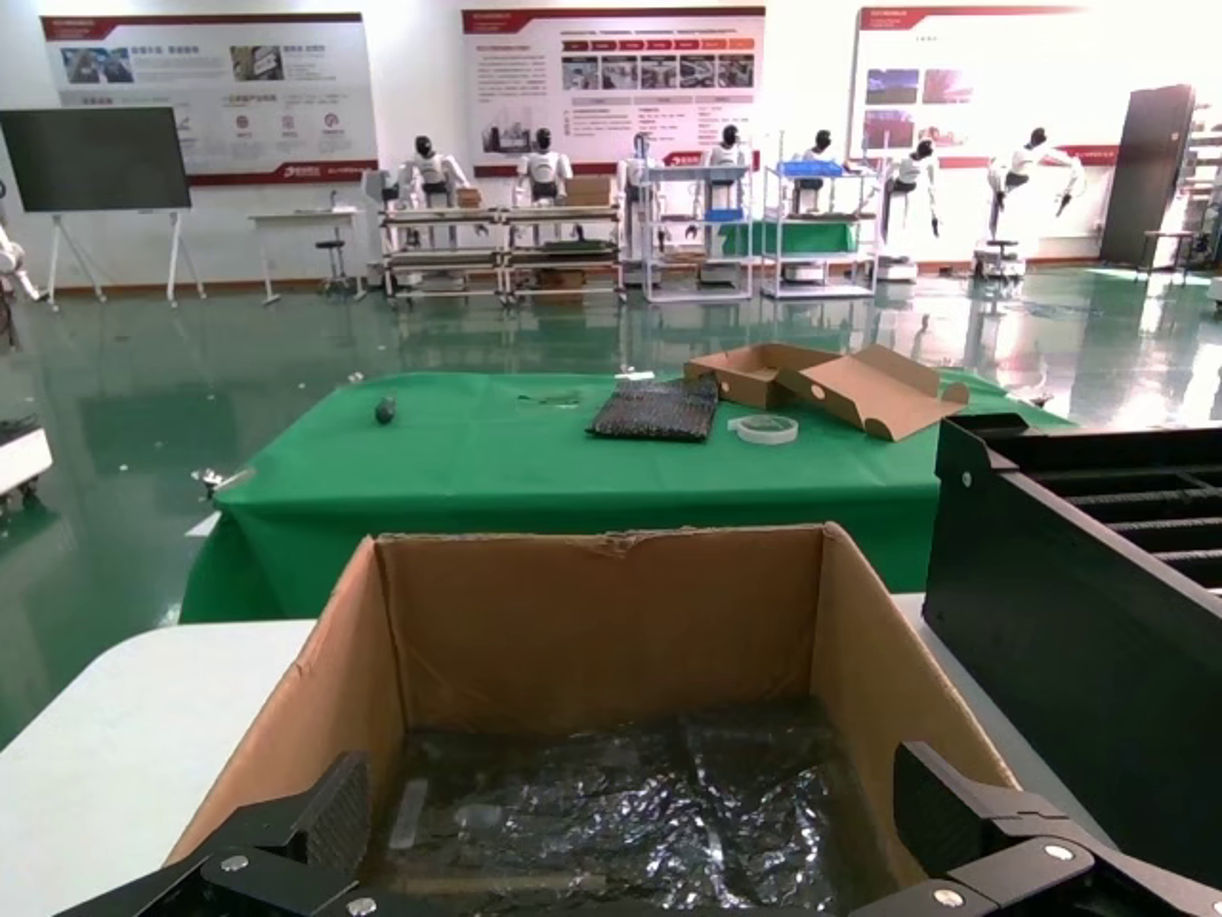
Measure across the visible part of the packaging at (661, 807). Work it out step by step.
True span: about 22.3 cm
Edge pixels: (396, 807), (862, 807)
Span in the image = 862 - 396 = 466 px
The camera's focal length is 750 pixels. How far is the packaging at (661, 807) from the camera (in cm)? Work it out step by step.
Distance = focal length * true span / span in the image = 750 * 22.3 / 466 = 35.9 cm
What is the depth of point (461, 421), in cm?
117.3
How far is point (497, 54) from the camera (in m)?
6.935
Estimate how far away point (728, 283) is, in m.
7.033
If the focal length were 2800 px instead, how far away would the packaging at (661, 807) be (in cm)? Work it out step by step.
Distance = focal length * true span / span in the image = 2800 * 22.3 / 466 = 134.0 cm
